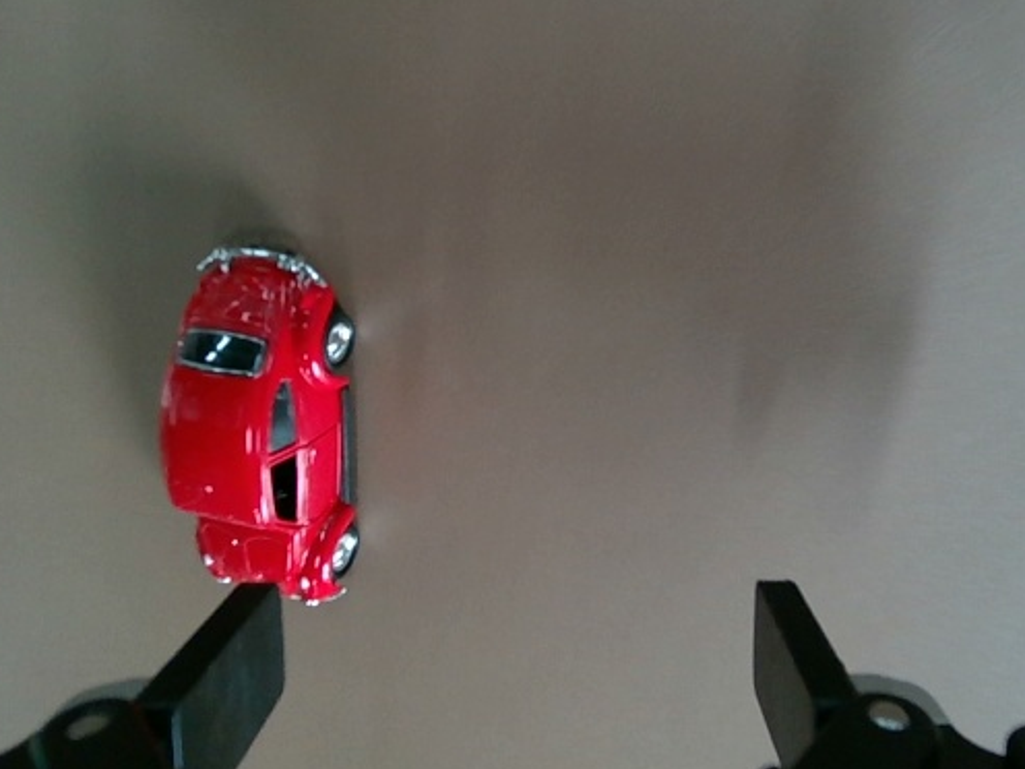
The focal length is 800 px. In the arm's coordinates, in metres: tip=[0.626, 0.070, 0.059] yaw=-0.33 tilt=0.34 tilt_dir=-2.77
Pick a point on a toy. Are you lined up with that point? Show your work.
Toy: pixel (261, 431)
Where the gripper would land: (595, 446)
Offset right in the image ≈ -0.085 m
Offset up in the image ≈ 0.011 m
Image right, in the arm's axes = (cos(yaw), sin(yaw)) = (cos(-0.33), sin(-0.33)) = (0.946, -0.324)
Image up, in the arm's axes = (-sin(yaw), cos(yaw)) = (0.324, 0.946)
Move = offset right · image right + offset up · image up = -0.085 · (0.946, -0.324) + 0.011 · (0.324, 0.946) = (-0.077, 0.038) m
Target = tip + move = (0.626, 0.070) + (-0.077, 0.038) = (0.549, 0.108) m
Length of the move = √((-0.077)² + 0.038²) = 0.086 m
Lined up (within 0.02 m)? 0.086 ≥ 0.02, so no
